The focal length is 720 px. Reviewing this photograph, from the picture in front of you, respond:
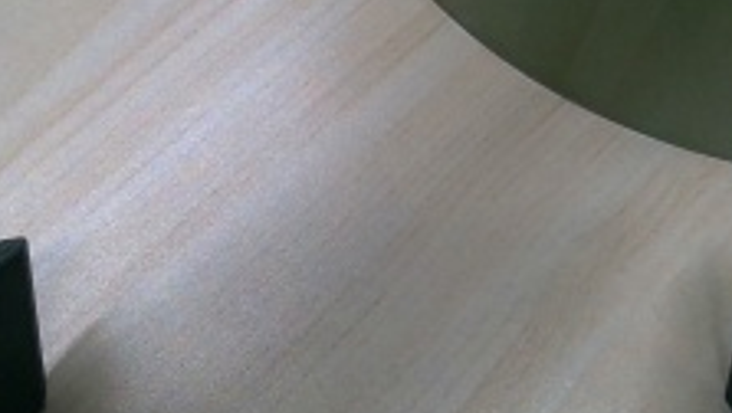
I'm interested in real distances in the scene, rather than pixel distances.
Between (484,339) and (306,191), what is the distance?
35 mm

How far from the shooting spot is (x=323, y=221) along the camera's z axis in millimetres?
109

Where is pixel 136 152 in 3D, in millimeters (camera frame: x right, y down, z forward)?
(-37, -9, 112)

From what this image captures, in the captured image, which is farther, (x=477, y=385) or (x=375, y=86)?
(x=375, y=86)

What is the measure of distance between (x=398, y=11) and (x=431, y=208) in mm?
40

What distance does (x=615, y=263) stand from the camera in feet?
0.356

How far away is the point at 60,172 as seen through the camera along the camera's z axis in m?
0.110

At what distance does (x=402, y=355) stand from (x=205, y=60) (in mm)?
60

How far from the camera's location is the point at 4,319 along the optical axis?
0.075 m

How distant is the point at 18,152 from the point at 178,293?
37 mm

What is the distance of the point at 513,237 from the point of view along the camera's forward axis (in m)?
0.109

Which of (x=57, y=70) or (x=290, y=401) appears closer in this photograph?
(x=290, y=401)

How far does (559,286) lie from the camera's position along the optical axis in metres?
0.106

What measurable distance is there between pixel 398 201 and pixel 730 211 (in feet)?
0.169

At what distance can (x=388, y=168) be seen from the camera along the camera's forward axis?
114 mm

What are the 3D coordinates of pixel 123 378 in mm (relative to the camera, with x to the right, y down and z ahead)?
(-34, 24, 96)

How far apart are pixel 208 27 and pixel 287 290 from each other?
5.1cm

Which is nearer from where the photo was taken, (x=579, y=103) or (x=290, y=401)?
(x=290, y=401)

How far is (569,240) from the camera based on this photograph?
4.32 inches

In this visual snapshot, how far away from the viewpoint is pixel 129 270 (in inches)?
4.06

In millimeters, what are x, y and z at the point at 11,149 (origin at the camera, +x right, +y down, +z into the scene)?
(-57, -9, 111)
